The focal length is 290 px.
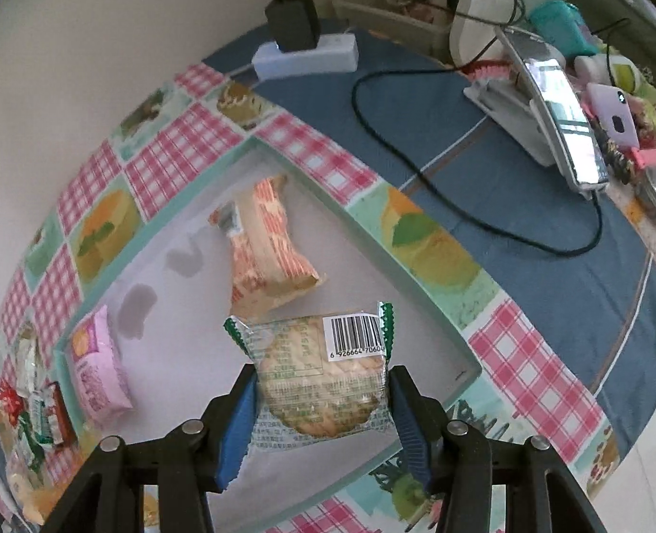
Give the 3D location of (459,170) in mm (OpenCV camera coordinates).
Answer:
(102, -76, 204)

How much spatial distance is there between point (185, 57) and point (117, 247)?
306 mm

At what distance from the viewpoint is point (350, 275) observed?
7.41 inches

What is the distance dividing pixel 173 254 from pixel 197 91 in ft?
0.75

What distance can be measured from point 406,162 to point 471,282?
103 mm

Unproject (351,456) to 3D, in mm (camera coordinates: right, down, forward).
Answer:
(15, 114, 151)

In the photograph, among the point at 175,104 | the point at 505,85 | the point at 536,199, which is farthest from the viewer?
the point at 175,104

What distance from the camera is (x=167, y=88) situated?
0.31 meters

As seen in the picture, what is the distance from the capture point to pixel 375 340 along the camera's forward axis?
110 millimetres

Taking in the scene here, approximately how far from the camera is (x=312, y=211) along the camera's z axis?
0.21 m

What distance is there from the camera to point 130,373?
0.636 ft

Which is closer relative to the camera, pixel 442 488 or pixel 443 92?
pixel 442 488

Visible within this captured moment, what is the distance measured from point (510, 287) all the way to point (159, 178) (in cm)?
32.7

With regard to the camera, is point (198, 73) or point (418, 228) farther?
point (198, 73)

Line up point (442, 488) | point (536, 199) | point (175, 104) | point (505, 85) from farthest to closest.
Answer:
point (175, 104)
point (505, 85)
point (536, 199)
point (442, 488)

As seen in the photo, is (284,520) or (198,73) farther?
(198,73)

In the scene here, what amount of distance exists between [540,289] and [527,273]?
15 millimetres

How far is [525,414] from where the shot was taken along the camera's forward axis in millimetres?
139

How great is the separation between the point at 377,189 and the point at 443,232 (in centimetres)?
5.7

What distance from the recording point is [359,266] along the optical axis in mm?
189

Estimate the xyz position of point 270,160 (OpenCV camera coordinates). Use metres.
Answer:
(-0.045, -0.084, 0.219)

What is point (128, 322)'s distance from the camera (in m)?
0.21

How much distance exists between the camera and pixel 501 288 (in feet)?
0.56
